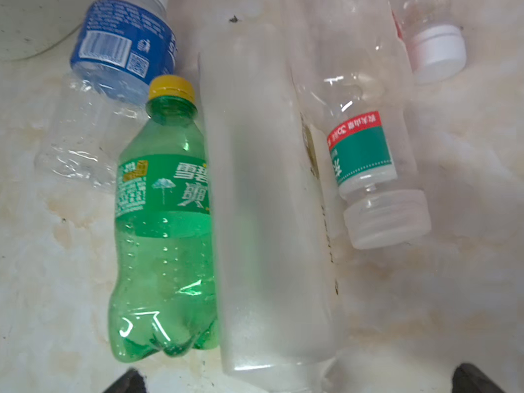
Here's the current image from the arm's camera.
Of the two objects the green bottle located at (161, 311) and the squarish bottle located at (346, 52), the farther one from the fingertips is the squarish bottle.
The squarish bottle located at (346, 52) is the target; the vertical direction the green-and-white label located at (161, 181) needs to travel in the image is up.
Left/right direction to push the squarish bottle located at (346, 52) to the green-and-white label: left.
